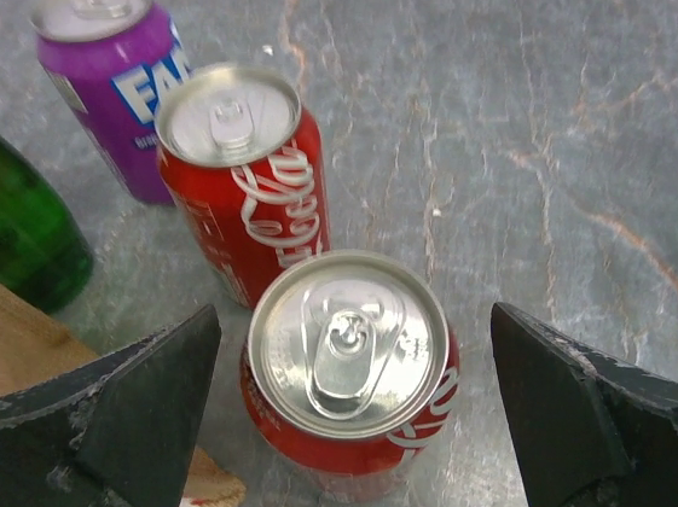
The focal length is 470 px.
How far is the purple Fanta can seen at (109,50) beyond where the jaws currently end, along the gripper axis?
(A) 0.121 metres
(B) 0.032 metres
(C) 0.078 metres
(D) 0.050 metres
Answer: A
From this vantage point, how far off is the green Perrier bottle?
(A) 0.215 metres
(B) 0.104 metres
Answer: A
What's the distance from the claw tips to the red cola can seen at (241,161)?
(A) 0.110 metres
(B) 0.066 metres
Answer: B
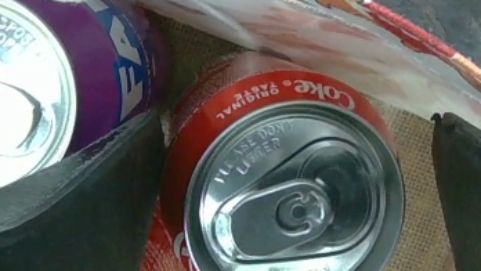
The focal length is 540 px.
From this vantage point, how far off is the red cola can seen at (282,191)?
(A) 0.246 metres
(B) 0.125 metres
Answer: B
